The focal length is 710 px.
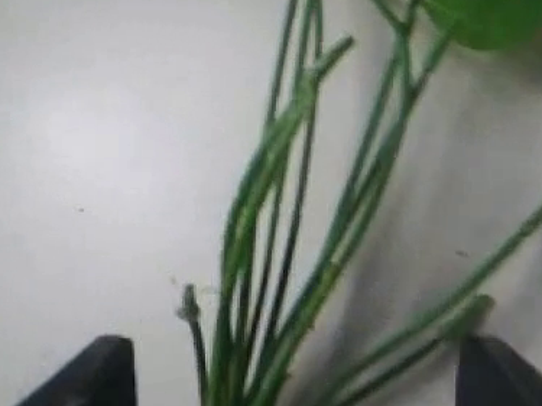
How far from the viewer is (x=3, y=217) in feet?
0.930

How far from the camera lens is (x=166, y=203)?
25.5cm

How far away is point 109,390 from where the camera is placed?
0.103m

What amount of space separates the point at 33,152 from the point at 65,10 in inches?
2.30

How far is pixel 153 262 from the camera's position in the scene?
25.3cm

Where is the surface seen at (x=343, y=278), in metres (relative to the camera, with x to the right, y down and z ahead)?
(0.023, 0.024, 0.223)

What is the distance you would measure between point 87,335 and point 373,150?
0.121 meters

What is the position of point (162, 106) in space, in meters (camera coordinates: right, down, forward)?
(-0.040, -0.036, 0.264)

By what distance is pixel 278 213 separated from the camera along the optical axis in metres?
0.234

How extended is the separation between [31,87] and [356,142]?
0.139 meters

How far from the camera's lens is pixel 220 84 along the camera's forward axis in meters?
0.256

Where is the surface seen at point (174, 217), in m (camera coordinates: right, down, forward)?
(-0.034, 0.005, 0.253)

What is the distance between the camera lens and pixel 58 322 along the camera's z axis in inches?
10.40

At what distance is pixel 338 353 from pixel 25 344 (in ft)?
0.399

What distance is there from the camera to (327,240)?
221 mm

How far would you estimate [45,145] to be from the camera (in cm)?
28.1

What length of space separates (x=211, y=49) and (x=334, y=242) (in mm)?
89
